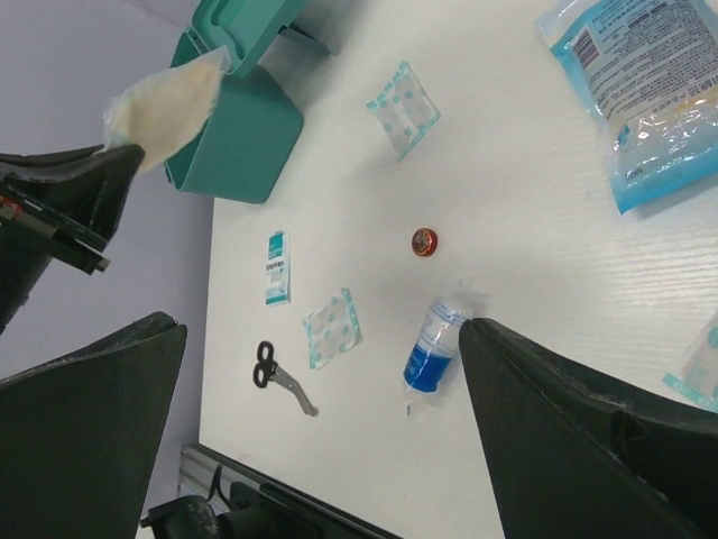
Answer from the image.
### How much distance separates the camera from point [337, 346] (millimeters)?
534

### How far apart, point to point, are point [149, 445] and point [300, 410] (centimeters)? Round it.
47

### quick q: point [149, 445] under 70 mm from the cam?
No

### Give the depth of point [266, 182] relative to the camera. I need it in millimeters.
663

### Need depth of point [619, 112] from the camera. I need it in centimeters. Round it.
32

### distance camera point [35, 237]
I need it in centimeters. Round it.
28

